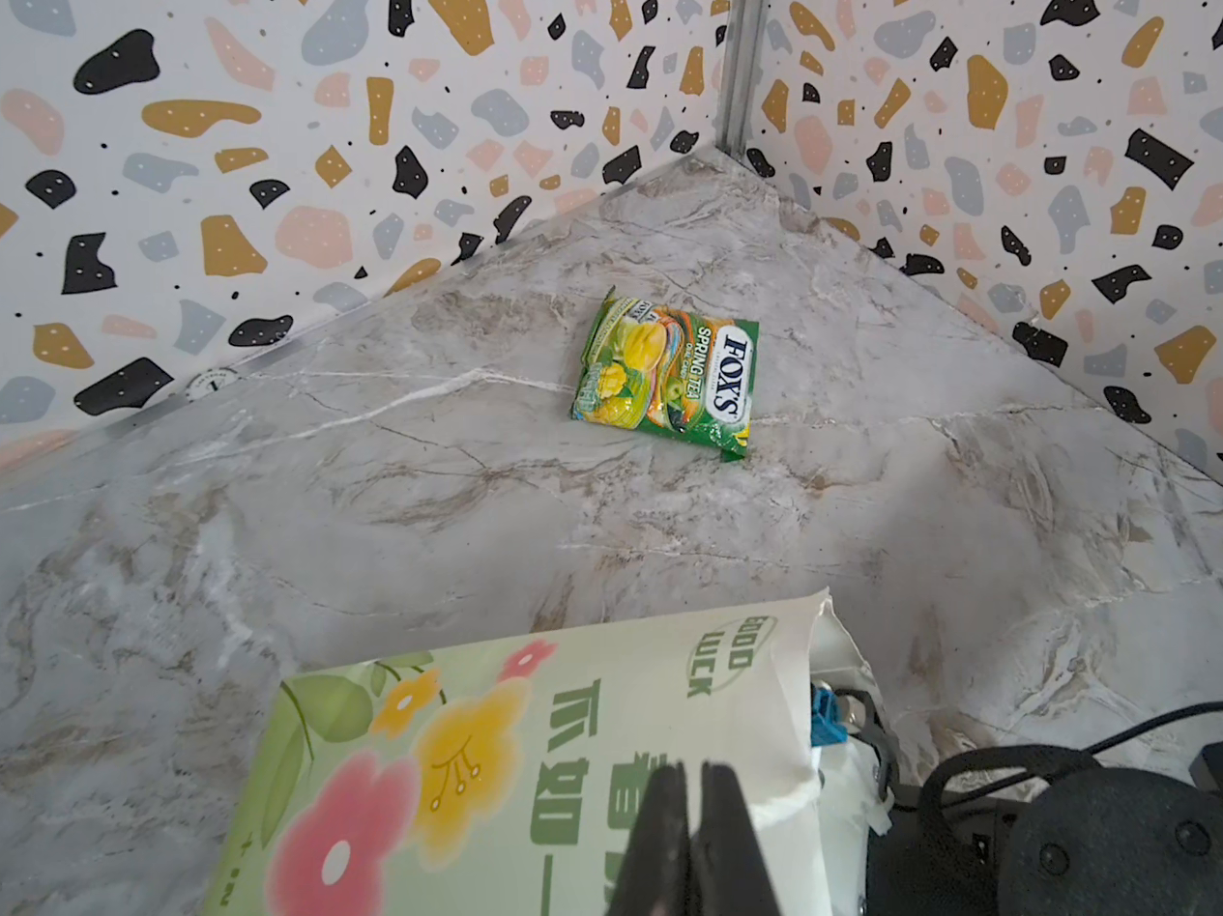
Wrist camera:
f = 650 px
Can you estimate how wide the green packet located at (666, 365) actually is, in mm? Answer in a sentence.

The width of the green packet located at (666, 365) is 140 mm.

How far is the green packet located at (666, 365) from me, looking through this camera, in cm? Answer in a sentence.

From where the picture was taken, the green packet located at (666, 365) is about 52.8 cm away.

